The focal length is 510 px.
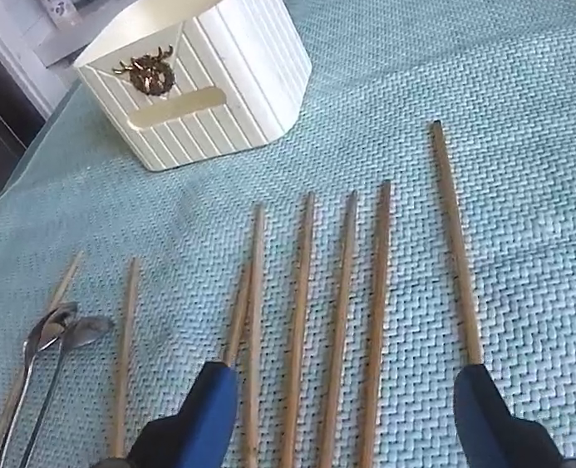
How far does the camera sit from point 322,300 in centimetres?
29.2

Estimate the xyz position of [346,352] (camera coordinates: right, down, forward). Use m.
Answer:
(0.030, 0.062, 0.263)

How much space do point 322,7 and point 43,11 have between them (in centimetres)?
73.3

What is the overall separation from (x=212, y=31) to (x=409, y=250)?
0.20 m

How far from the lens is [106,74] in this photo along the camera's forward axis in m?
0.38

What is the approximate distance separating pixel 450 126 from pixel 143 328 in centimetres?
25.7

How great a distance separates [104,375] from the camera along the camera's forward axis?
0.33 metres

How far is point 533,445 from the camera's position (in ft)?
0.24

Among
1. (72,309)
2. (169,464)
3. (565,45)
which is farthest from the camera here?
(72,309)

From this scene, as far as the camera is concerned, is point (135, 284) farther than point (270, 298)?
Yes

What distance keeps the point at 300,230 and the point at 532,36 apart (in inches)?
9.58

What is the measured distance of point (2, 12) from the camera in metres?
0.84

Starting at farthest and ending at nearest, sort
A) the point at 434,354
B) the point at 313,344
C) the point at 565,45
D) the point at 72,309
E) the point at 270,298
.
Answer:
the point at 72,309, the point at 565,45, the point at 270,298, the point at 313,344, the point at 434,354

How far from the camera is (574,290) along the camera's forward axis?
0.738 ft

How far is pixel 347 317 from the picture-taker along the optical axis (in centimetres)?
27.6

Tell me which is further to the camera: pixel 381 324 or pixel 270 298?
pixel 270 298

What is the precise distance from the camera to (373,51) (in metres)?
0.45

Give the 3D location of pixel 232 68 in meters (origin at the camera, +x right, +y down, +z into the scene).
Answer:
(-0.043, -0.121, 0.363)

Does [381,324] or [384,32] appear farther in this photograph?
[384,32]

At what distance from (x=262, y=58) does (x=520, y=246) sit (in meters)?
0.23

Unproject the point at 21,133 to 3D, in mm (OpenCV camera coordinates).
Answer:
(-604, -223, 1023)

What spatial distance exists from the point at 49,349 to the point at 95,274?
7.5cm

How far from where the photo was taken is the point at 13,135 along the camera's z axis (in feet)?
3.39
